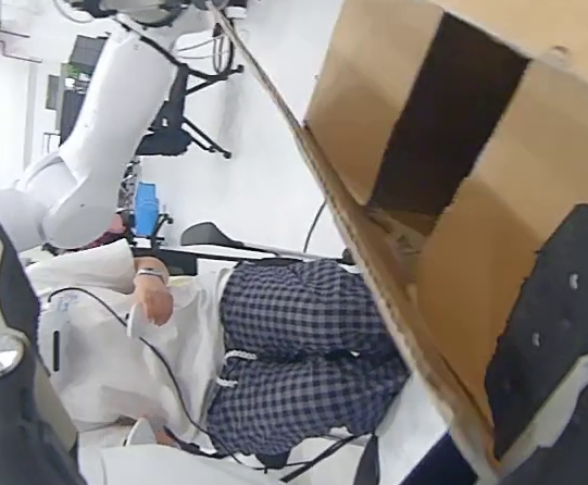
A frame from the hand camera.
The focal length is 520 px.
Relative to the camera, is the point at <260, 91> nearer than the point at <215, 168>? Answer yes or no. Yes.
Is the point at <199, 461> more in the foreground than the point at <244, 159>? Answer yes or no. Yes.
Is the point at <38, 57> more distant from the camera than 10 meters? Answer yes or no. No.
